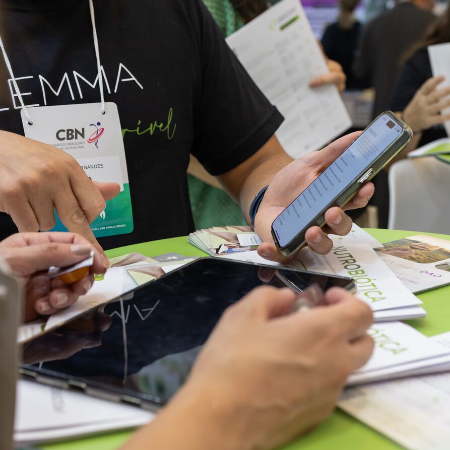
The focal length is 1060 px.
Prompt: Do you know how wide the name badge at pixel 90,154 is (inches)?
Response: About 4.3 inches across.

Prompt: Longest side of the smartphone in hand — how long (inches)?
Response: close to 5.9 inches

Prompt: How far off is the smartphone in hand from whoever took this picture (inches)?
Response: I'd say 35.6 inches.

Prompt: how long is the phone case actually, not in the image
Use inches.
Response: around 5.9 inches

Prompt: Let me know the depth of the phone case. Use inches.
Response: Roughly 35.3 inches from the viewpoint.

